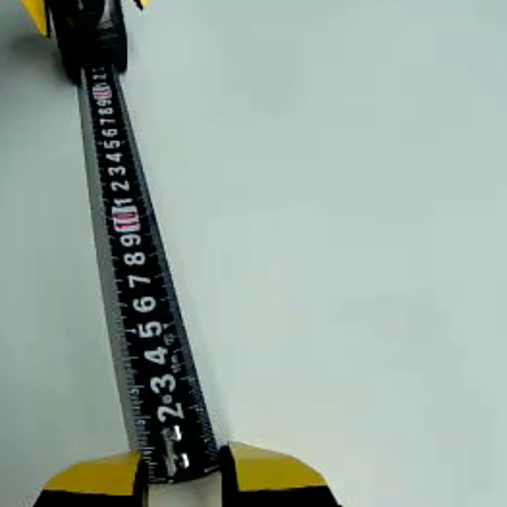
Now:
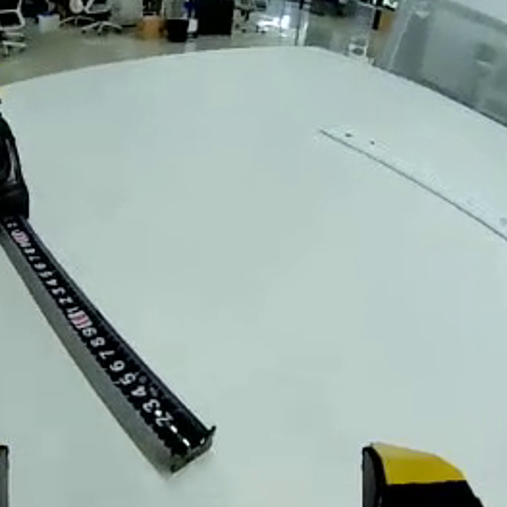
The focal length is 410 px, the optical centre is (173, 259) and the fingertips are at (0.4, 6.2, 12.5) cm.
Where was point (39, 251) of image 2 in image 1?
[118, 113]
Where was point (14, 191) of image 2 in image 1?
[107, 36]
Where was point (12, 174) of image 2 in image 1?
[106, 16]
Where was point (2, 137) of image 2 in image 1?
out of view
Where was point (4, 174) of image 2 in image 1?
[96, 15]
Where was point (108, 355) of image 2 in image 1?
[139, 284]
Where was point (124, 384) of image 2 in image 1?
[141, 336]
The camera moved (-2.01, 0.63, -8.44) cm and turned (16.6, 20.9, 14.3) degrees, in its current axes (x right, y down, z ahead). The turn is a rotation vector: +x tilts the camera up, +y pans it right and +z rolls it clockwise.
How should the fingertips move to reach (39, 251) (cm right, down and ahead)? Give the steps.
Same point in image 1: (118, 113)
Lens distortion: small
Without the rotation = (118, 113) rotated by (-16.6, -20.9, -14.3) degrees = (-65, 266)
Disparity in x = -65 - 39 = -104 px
Pixels from centre = -65 - 173 = -238 px
Depth = (focal length × move right - pixels from centre × move ahead) / disparity = (410 × (-2.01) - (-238) × (-8.44)) / (-104) = (-824.1 - 2008.72) / (-104) = -2832.82 / (-104) = 27.2 cm
Right of the camera ≈ -9.2 cm
Down from the camera ≈ -0.6 cm
From the fingertips = (right, down, depth) - fingertips = (-9.2, -0.6, 27.2) - (0.4, 6.2, 12.5) = (-9.6, -6.8, 14.7) cm
Between the fingers? no
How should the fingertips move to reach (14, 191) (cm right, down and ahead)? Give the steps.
Same point in image 1: (107, 36)
Lens distortion: large, but it has little effect on this depth
Without the rotation = (107, 36) rotated by (-16.6, -20.9, -14.3) degrees = (-90, 193)
Disparity in x = -90 - 14 = -104 px
Pixels from centre = -90 - 173 = -263 px
Depth = (focal length × move right - pixels from centre × move ahead) / disparity = (410 × (-2.01) - (-263) × (-8.44)) / (-104) = (-824.1 - 2219.72) / (-104) = -3043.82 / (-104) = 29.3 cm
Right of the camera ≈ -12.1 cm
Down from the camera ≈ -5.2 cm
From the fingertips = (right, down, depth) - fingertips = (-12.1, -5.2, 29.3) - (0.4, 6.2, 12.5) = (-12.5, -11.4, 16.8) cm
Between the fingers? no
